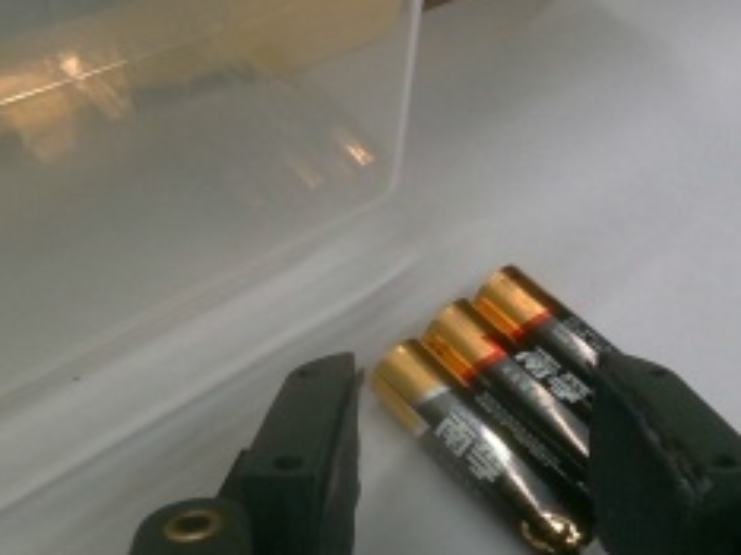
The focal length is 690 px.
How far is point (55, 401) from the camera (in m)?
0.131
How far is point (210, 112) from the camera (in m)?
0.181
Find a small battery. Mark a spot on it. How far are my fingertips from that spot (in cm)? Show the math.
Where the fingertips would meet: pixel (467, 413), depth ≈ 11.4 cm
Small battery: pixel (416, 388), depth ≈ 13.0 cm
Ahead = object depth - fingertip depth = 13.0 - 11.4 = 1.6 cm
Right of the fingertips ≈ -0.8 cm
Down from the fingertips ≈ -0.4 cm
Total distance = √(ahead² + right² + down²) = √(1.6² + (-0.8)² + (-0.4)²) = 1.8 cm
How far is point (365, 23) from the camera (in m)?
0.208
